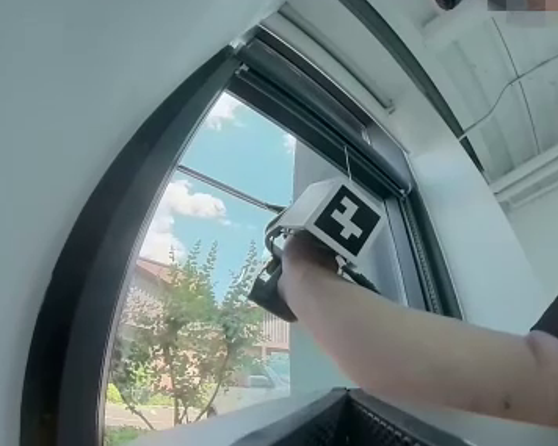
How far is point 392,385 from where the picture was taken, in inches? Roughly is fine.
5
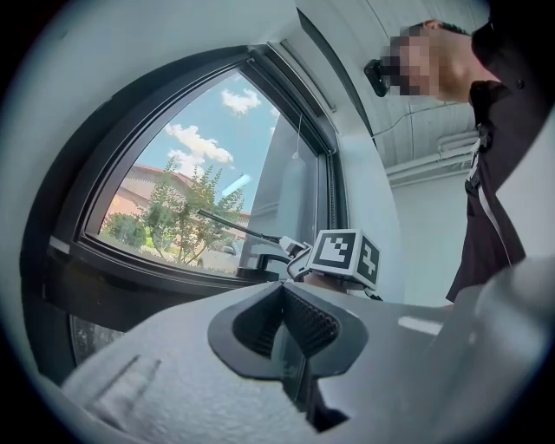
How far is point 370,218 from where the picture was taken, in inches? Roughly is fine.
20
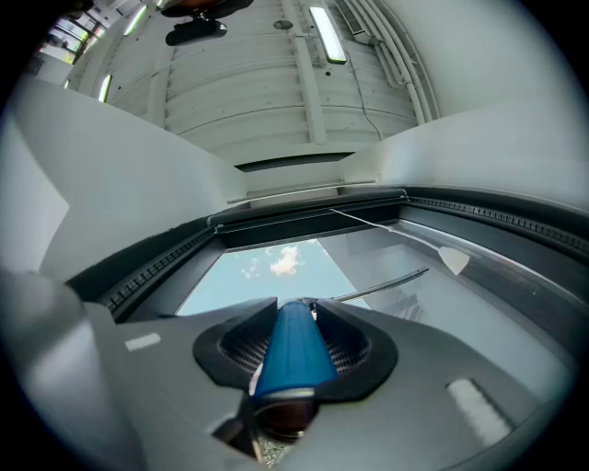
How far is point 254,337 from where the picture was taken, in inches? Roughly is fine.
3
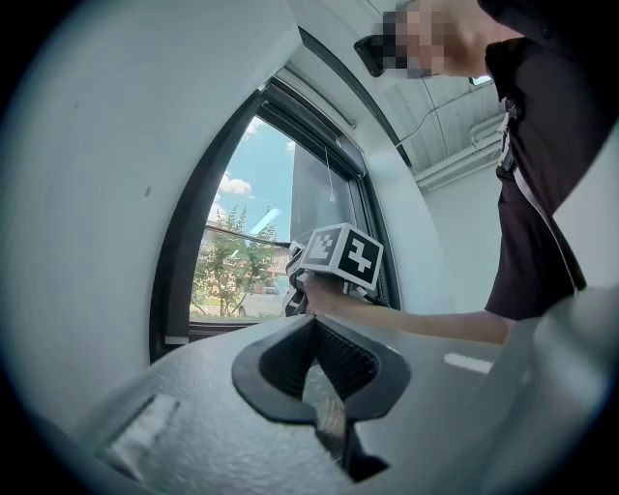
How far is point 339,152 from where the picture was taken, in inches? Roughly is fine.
27
